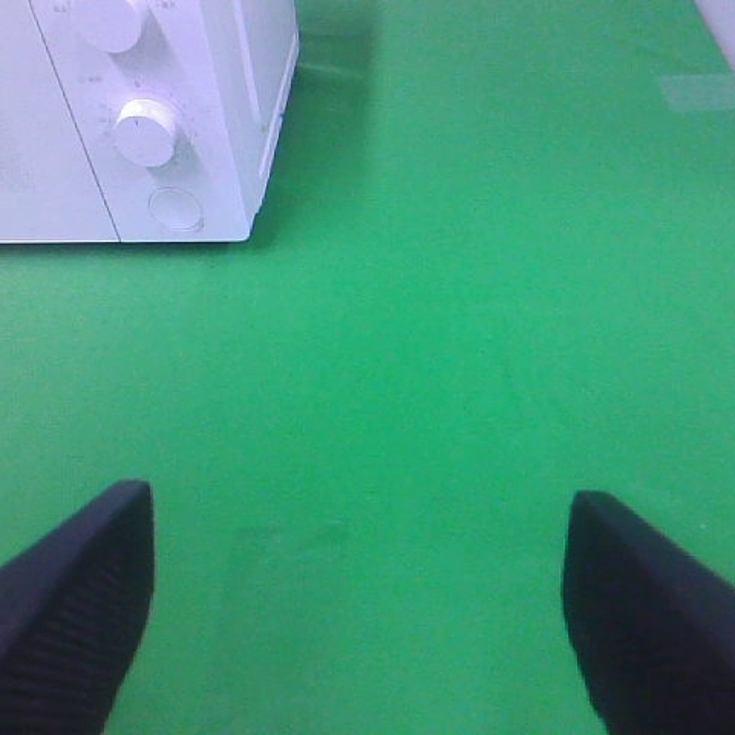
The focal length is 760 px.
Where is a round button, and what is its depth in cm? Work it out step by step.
Position in the image: (118, 29)
Edge pixels: (74, 26), (143, 26)
Size in pixels = 143 − 74 = 69 px
True size ≈ 3.6 cm
Distance = focal length × true size ÷ size in pixels = 760 × 3.6 ÷ 69 = 39.7 cm
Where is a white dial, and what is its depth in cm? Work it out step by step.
Position in the image: (146, 129)
Edge pixels: (146, 100), (146, 166)
Size in pixels = 166 − 100 = 66 px
True size ≈ 3.8 cm
Distance = focal length × true size ÷ size in pixels = 760 × 3.8 ÷ 66 = 43.8 cm
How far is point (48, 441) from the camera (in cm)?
44.1
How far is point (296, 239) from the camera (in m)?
0.55
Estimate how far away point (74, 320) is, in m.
0.51
